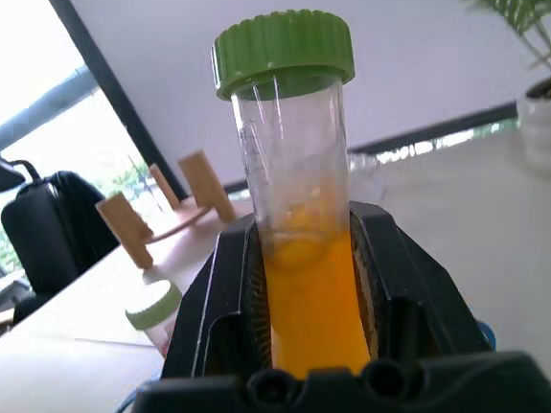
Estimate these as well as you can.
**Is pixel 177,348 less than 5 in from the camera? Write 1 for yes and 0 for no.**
1

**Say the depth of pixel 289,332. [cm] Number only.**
9.2

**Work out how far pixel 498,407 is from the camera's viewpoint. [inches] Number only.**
2.0

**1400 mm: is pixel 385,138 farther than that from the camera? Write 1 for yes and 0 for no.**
0

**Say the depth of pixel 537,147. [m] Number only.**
0.360

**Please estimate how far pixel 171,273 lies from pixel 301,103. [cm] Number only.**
50.7

